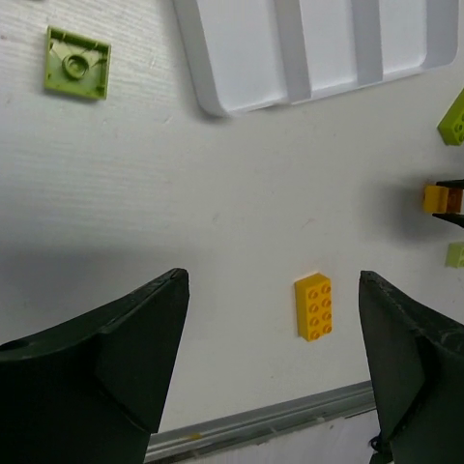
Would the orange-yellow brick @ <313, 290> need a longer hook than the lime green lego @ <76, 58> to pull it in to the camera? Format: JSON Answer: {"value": "yes"}
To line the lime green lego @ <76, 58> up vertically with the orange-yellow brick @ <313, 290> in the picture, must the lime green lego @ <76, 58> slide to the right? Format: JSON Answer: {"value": "yes"}
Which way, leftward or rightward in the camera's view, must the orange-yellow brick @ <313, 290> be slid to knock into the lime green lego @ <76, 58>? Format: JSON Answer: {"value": "leftward"}
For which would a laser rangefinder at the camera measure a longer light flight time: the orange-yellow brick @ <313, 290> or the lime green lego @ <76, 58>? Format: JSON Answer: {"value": "the orange-yellow brick"}
